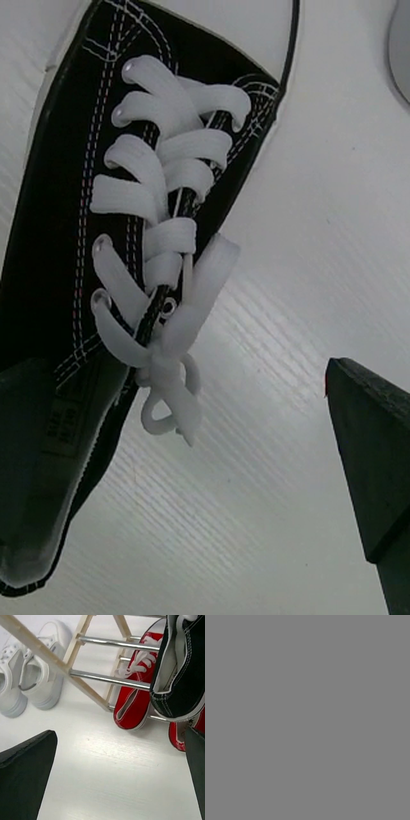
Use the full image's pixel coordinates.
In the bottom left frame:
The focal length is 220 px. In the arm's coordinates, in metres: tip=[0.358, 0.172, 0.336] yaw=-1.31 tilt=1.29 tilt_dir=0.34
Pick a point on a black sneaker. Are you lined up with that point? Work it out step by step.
Black sneaker: at (199, 640)
Where the gripper would land if lowered vertically: (166, 776)
Gap right in the picture ≈ 0.066 m
Gap up in the picture ≈ 0.098 m
Picture right, in the arm's axes = (cos(yaw), sin(yaw)) = (cos(-1.31), sin(-1.31)) = (0.258, -0.966)
Picture up, in the arm's axes = (-sin(yaw), cos(yaw)) = (0.966, 0.258)
Move = gap right * picture right + gap up * picture up = 0.066 * (0.258, -0.966) + 0.098 * (0.966, 0.258) = (0.112, -0.038) m
Target = tip + move = (0.358, 0.172) + (0.112, -0.038) = (0.470, 0.134) m
Distance to move = sqrt(0.112^2 + (-0.038)^2) = 0.118 m
Lined up (within 0.02 m)? 0.118 >= 0.02, so no
